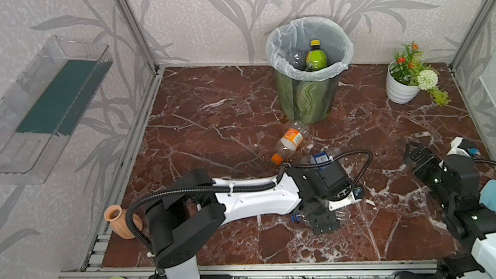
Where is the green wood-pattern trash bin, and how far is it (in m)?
(305, 103), 0.962 m
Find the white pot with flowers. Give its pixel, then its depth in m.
(408, 73), 1.029 m
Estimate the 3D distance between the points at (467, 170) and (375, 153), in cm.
38.6
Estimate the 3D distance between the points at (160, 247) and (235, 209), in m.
0.114
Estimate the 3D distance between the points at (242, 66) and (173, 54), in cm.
27.2
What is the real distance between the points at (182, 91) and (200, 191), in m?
0.720
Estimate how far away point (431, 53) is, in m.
1.245
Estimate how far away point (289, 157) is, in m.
0.978
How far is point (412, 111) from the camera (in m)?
1.101
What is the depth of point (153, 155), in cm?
98.9
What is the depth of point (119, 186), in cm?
94.8
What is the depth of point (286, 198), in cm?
56.5
